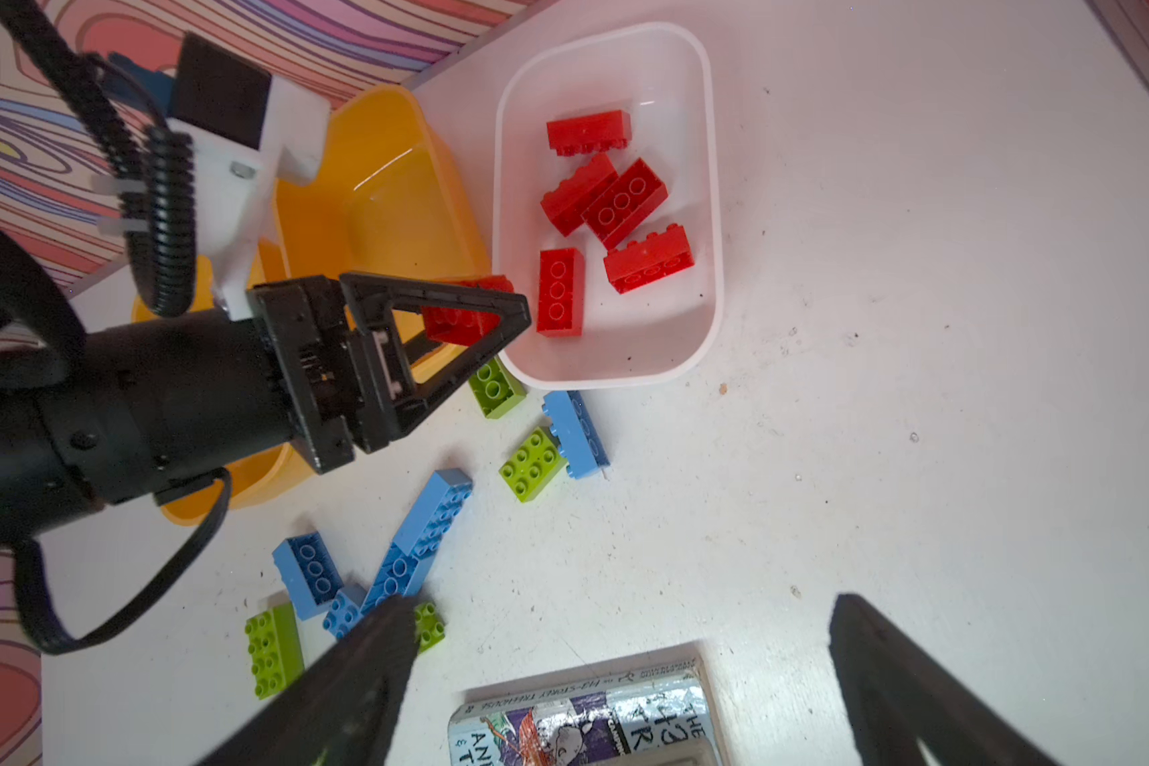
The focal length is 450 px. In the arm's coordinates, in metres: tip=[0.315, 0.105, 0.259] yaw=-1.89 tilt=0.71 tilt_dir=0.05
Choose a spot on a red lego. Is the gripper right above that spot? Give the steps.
Red lego: at (618, 211)
Spot straight below the gripper: (714, 501)
Offset right in the picture ~ -0.065 m
Offset up in the picture ~ 0.210 m
Picture right, in the arm's axes = (cos(yaw), sin(yaw)) = (cos(-1.89), sin(-1.89)) = (-0.314, -0.949)
Picture up, in the arm's axes = (-sin(yaw), cos(yaw)) = (0.949, -0.314)
Move = offset right * picture right + offset up * picture up = -0.065 * (-0.314, -0.949) + 0.210 * (0.949, -0.314) = (0.220, -0.004) m
New position = tip + move = (0.315, 0.105) + (0.220, -0.004) = (0.535, 0.101) m
Length of the move = sqrt(0.220**2 + (-0.004)**2) = 0.220 m
Lined up (within 0.02 m)? 0.220 >= 0.02, so no
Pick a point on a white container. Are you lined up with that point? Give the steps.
White container: at (640, 69)
Spot straight below the gripper: (714, 501)
Offset right in the picture ~ -0.041 m
Offset up in the picture ~ 0.312 m
Picture right, in the arm's axes = (cos(yaw), sin(yaw)) = (cos(-1.89), sin(-1.89)) = (-0.314, -0.949)
Picture up, in the arm's axes = (-sin(yaw), cos(yaw)) = (0.949, -0.314)
Move = offset right * picture right + offset up * picture up = -0.041 * (-0.314, -0.949) + 0.312 * (0.949, -0.314) = (0.309, -0.059) m
New position = tip + move = (0.315, 0.105) + (0.309, -0.059) = (0.624, 0.046) m
Length of the move = sqrt(0.309**2 + (-0.059)**2) = 0.315 m
Lined up (within 0.02 m)? 0.315 >= 0.02, so no
